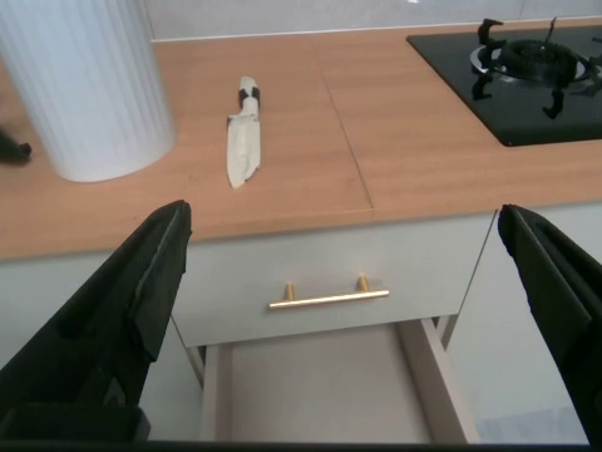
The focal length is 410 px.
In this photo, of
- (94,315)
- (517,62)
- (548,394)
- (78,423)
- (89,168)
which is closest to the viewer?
(78,423)

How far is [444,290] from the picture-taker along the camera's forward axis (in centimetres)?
46.6

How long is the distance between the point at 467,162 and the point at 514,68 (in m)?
0.244

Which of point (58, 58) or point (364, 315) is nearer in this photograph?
point (58, 58)

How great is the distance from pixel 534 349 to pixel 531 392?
160 mm

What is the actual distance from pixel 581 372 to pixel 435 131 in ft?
1.325

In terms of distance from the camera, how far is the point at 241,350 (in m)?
0.630

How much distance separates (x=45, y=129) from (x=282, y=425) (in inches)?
17.44

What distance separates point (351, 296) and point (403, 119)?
21.3 centimetres

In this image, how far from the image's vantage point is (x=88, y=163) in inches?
15.49

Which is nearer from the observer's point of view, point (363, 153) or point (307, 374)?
point (363, 153)

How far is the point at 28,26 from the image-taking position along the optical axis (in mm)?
316

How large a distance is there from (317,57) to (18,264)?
1.579 ft

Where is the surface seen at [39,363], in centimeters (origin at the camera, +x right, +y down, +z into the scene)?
(-4.5, 2.3, 7.2)

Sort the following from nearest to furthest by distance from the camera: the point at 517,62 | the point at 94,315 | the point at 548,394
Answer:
the point at 94,315 → the point at 517,62 → the point at 548,394

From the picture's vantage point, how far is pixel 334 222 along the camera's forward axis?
1.188 ft

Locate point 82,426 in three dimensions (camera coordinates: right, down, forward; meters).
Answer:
(-0.032, 0.030, 0.062)

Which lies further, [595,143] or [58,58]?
[595,143]

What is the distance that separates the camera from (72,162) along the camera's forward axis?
392 millimetres

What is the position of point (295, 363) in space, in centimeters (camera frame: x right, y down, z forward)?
(-1.1, 20.3, 61.2)

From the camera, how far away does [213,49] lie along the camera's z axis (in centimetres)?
66.5

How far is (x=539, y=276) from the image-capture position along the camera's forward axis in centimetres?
9.9

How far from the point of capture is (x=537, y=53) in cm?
56.3
